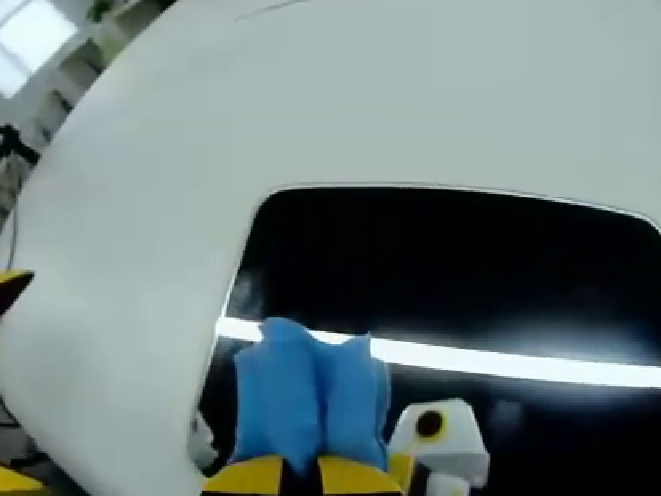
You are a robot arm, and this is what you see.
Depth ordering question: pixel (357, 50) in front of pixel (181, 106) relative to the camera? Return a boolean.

true

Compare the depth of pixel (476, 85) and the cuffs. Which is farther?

I can't find the cuffs in this picture.

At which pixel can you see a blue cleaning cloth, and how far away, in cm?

(304, 394), 10.7 cm

